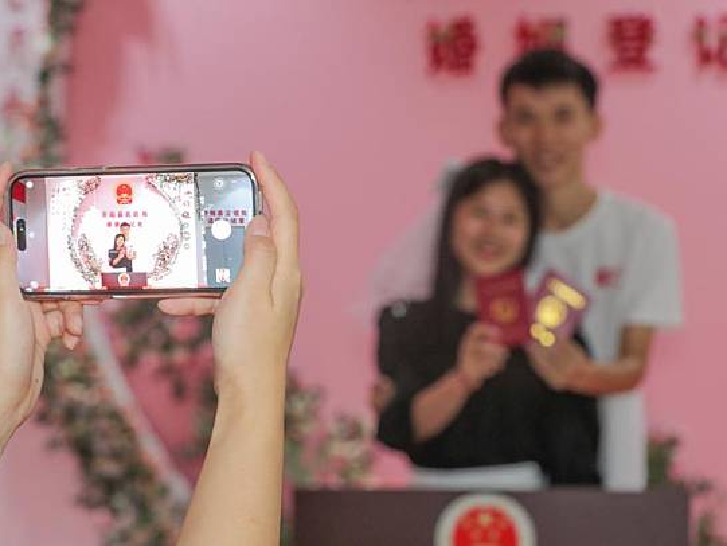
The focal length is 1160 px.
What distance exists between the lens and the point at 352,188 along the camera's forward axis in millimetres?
2764

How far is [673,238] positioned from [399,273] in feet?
2.09

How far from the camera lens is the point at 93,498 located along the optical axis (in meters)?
2.81

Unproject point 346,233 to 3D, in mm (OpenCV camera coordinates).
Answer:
(-42, -94, 2764)

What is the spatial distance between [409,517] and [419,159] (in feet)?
2.71

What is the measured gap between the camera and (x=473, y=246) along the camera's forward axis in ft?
8.89

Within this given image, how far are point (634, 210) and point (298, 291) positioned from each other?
1.86 meters

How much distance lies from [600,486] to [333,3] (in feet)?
4.25

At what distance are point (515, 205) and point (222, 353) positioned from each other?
1.88m

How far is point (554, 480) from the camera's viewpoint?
2.68 meters

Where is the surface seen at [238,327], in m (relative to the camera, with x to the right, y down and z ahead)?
(-0.09, 0.04, 0.87)

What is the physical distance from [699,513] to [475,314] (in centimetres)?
68

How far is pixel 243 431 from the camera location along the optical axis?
0.85 metres

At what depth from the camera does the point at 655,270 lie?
8.72 ft

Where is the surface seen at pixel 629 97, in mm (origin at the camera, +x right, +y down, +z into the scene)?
(612, -403, 2667)

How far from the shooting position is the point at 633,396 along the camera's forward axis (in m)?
2.66

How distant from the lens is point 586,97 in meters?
2.67

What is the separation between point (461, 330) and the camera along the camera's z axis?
2707 mm
